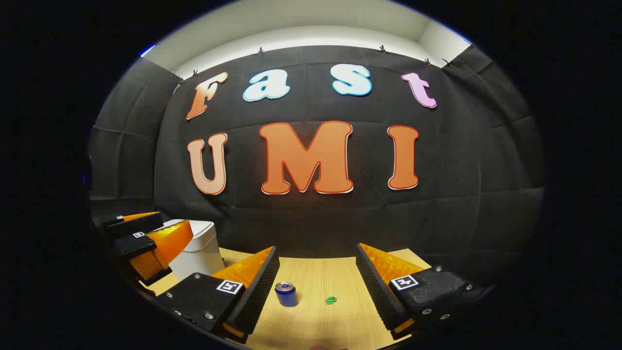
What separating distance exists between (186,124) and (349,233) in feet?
3.79

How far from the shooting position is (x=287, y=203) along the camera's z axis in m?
0.67

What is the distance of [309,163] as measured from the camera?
639mm

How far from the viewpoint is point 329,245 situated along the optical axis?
2.274 ft

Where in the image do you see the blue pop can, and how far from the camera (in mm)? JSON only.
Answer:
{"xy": [285, 293], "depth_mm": 326}

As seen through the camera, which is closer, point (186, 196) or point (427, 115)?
point (427, 115)

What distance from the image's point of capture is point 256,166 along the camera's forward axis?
0.66 meters

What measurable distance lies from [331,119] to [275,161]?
12.79 inches

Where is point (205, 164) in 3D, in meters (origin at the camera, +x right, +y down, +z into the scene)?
(-0.535, -0.082, 0.659)

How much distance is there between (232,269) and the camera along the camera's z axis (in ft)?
0.30

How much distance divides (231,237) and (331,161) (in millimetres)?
670

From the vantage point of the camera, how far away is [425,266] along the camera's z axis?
491mm

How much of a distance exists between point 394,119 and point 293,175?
568 millimetres

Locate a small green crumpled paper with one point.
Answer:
(331, 300)

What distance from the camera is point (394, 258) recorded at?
10.0 cm

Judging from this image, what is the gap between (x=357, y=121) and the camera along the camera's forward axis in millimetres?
637

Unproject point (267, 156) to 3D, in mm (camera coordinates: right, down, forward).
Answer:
(-188, -110, 647)
